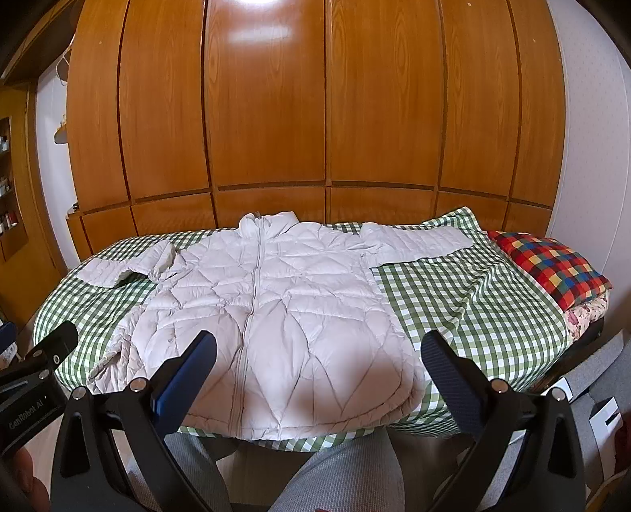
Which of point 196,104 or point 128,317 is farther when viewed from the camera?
point 196,104

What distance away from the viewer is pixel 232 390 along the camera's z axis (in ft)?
0.870

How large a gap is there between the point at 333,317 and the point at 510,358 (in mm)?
348

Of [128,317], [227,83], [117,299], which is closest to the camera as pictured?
[128,317]

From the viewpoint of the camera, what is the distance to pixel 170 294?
458mm

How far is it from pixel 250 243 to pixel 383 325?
0.437 meters

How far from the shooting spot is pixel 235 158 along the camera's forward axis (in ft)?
2.433

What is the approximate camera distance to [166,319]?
38.0 cm

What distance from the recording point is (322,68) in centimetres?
60.6

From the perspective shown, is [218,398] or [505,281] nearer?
[218,398]

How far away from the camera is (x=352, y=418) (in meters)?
0.248

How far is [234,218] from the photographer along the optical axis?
2.766 ft

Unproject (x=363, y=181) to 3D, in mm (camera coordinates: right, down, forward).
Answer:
(161, -251, 791)

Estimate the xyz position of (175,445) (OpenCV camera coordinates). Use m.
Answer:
(-0.234, 0.311, 0.267)

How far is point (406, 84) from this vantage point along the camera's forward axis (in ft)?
2.054

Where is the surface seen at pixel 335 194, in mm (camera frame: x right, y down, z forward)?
(68, -208, 812)

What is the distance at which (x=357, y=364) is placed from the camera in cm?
30.5

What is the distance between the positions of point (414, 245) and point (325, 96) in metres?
0.531

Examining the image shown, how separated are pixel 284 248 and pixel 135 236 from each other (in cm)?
72.7

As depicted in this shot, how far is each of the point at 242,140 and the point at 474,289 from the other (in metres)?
0.779

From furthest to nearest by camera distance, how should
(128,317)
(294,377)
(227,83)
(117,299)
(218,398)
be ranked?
(227,83) → (117,299) → (128,317) → (294,377) → (218,398)

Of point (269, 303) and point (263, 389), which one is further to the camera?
point (269, 303)

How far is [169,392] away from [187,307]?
41.4 centimetres
